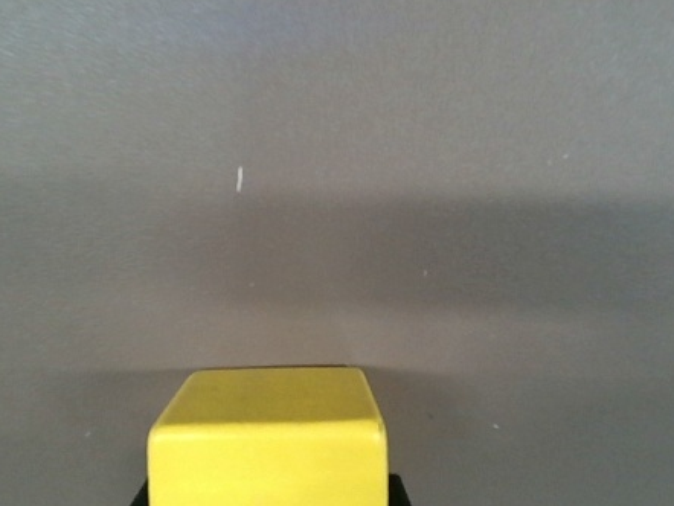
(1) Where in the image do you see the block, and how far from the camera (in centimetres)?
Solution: (267, 479), 12 cm
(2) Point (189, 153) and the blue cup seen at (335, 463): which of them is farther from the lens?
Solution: blue cup not visible
